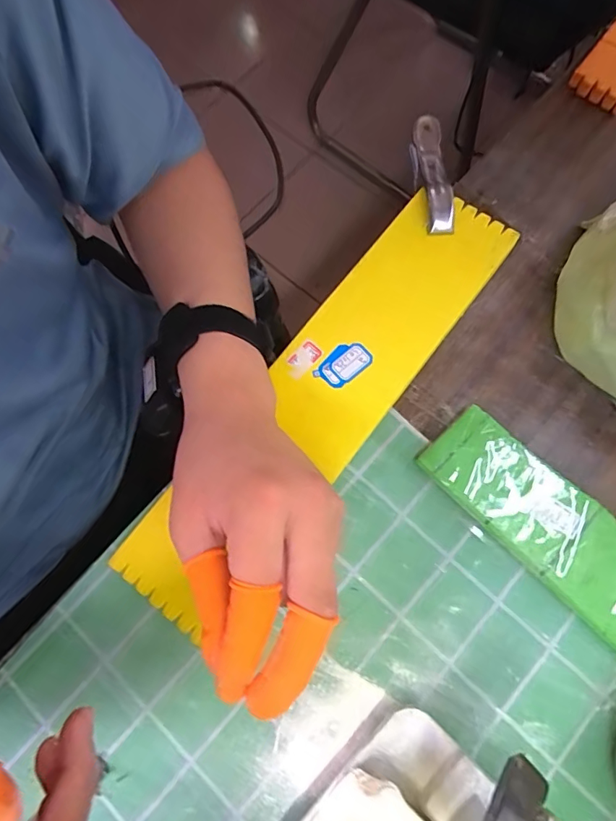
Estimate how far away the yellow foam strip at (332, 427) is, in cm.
32.4
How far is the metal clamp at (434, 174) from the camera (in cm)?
37.3
